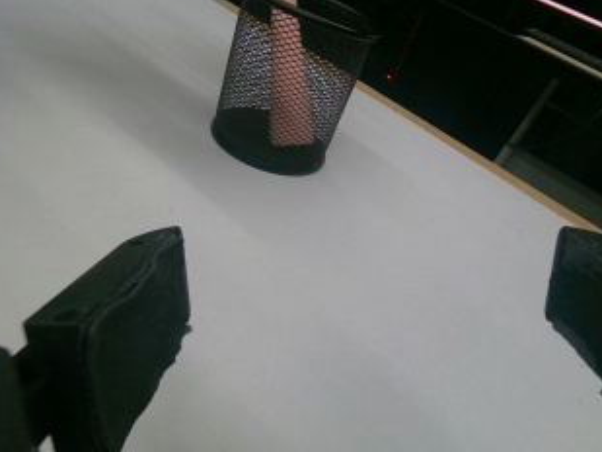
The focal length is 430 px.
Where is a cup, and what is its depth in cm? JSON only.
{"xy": [254, 73], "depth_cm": 24.6}
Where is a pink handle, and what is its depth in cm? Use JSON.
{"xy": [287, 92], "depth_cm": 24.7}
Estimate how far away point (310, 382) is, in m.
0.162
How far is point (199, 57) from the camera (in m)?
0.389
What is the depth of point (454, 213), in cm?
32.6
